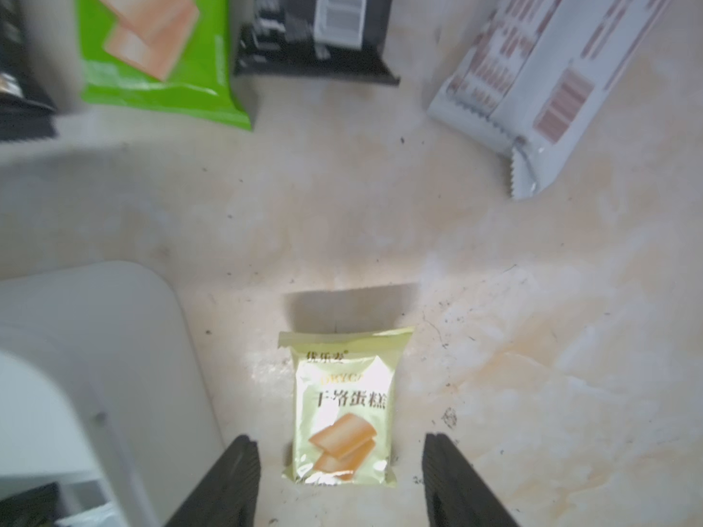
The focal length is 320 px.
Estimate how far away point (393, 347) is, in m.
0.13
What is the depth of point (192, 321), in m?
0.14
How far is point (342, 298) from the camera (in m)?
0.14
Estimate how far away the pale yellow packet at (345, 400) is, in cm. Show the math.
Physical span ≈ 6.6 cm
Opposite edges: (345, 333), (345, 484)
Span in pixels = 484 - 333 = 151 px
Distance from the camera = focal length * physical span / span in pixels = 320 * 6.6 / 151 = 14.0 cm
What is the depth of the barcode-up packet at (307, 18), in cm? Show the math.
Physical span ≈ 4.0 cm
Opposite edges: (254, 18), (388, 18)
Span in pixels = 388 - 254 = 134 px
Distance from the camera = focal length * physical span / span in pixels = 320 * 4.0 / 134 = 9.6 cm
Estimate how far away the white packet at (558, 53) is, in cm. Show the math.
Physical span ≈ 4.6 cm
Opposite edges: (492, 11), (611, 88)
Span in pixels = sqrt((611 - 492)^2 + (88 - 11)^2) = 142 px
Distance from the camera = focal length * physical span / span in pixels = 320 * 4.6 / 142 = 10.4 cm
